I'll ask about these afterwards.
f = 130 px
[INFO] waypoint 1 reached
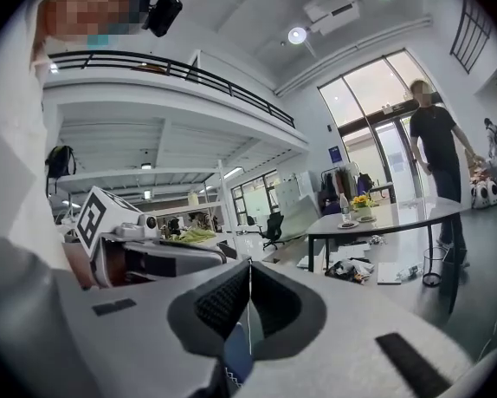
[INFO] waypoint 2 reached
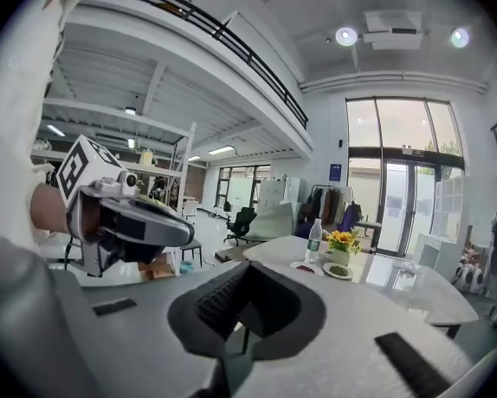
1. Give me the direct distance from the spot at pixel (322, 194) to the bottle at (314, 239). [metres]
roughly 2.80 meters
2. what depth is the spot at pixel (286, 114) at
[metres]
roughly 2.26 meters
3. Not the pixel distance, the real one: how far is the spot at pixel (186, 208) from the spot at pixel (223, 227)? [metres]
roughly 1.46 meters
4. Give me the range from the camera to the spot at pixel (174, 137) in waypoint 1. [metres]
roughly 2.25 meters
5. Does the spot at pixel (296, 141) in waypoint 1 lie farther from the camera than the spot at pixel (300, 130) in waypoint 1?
no
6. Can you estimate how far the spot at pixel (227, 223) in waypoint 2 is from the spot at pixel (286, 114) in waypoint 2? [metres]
roughly 2.92 meters
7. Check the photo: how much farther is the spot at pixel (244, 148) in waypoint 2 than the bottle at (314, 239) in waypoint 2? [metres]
roughly 3.91 meters
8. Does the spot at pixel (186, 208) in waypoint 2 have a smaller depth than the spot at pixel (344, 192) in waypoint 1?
no
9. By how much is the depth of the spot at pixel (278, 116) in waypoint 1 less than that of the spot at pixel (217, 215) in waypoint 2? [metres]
2.54 meters
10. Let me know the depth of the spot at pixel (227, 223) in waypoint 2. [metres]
roughly 3.49 meters
